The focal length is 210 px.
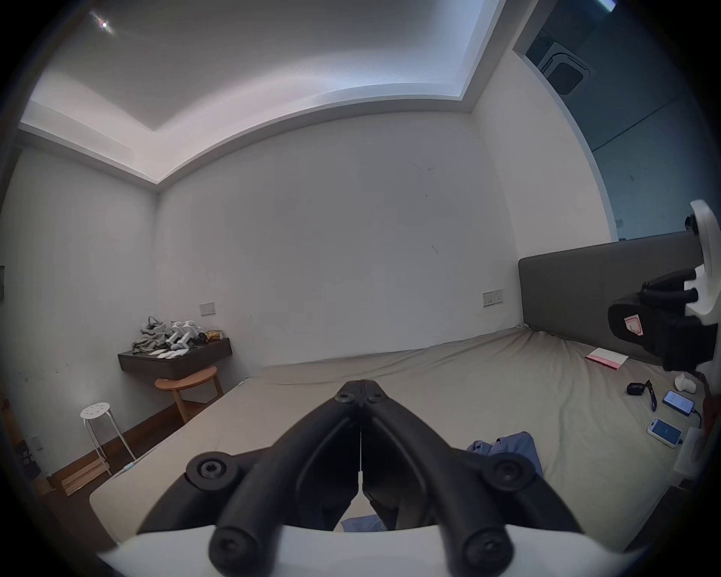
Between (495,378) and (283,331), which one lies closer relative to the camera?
(495,378)

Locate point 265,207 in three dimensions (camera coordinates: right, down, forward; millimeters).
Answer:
(-716, -617, 1430)

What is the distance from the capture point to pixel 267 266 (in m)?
1.438

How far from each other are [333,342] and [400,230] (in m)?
0.885

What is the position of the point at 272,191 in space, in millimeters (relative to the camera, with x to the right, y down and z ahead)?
(-668, -742, 1425)

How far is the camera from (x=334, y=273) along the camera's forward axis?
4.638 feet

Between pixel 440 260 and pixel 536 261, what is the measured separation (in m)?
0.675

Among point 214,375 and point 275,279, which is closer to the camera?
point 214,375

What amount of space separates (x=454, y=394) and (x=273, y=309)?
1257mm

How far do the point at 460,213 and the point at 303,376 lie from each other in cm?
151.5

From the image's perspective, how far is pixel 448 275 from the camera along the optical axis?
4.510 ft

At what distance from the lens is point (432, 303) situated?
4.540 feet

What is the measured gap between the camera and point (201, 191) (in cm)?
145.8

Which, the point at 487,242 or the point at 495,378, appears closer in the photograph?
the point at 495,378

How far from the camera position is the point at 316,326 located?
1.427m

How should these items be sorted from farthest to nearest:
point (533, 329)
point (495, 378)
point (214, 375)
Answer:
point (533, 329) → point (214, 375) → point (495, 378)

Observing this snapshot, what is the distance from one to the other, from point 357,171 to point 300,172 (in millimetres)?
429

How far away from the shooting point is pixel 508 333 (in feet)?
4.105

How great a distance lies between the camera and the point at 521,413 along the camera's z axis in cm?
49.0

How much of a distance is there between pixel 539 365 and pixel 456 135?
68.47 inches

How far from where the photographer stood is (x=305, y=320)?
1.430 m

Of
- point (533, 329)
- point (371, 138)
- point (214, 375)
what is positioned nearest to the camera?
point (214, 375)

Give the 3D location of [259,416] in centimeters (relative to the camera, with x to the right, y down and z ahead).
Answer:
(-44.4, 55.5, 76.0)
